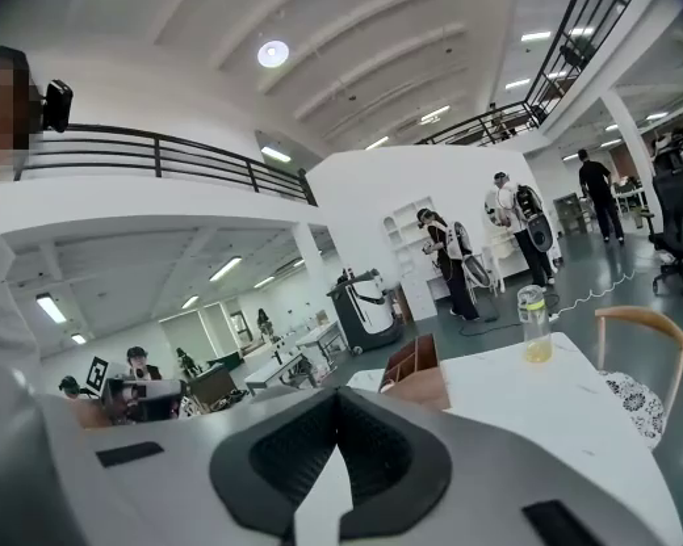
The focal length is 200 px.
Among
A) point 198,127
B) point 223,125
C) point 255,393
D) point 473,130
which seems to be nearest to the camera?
point 255,393

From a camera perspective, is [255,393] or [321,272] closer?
[255,393]

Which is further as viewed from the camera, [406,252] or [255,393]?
[406,252]

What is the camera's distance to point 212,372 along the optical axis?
3.29 meters

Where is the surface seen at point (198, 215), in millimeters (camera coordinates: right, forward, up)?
(-1535, 1868, 649)

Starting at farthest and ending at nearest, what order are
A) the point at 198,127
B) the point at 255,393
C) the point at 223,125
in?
the point at 223,125 → the point at 198,127 → the point at 255,393

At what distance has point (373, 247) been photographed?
370.4 centimetres

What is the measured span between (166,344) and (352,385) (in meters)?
6.97

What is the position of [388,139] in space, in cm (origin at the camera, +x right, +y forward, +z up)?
(179.2, 697.2, 520.4)

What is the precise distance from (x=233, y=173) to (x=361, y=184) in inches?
88.54

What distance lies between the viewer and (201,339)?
5647mm

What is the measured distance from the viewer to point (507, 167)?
2.59 m

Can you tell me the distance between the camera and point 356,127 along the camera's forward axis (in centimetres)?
634.7

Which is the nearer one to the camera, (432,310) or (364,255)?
(432,310)

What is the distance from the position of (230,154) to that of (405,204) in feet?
9.83

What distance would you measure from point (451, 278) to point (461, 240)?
0.48 meters

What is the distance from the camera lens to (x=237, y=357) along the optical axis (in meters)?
6.21

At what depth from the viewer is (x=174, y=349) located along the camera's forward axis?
4.79 m

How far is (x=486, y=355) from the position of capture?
0.46m

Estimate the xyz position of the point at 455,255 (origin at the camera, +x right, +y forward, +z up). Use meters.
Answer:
(1.301, 2.116, 0.222)

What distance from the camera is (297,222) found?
330.5 cm

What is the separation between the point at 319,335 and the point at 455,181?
3340mm

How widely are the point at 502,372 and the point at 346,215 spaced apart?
3795 millimetres
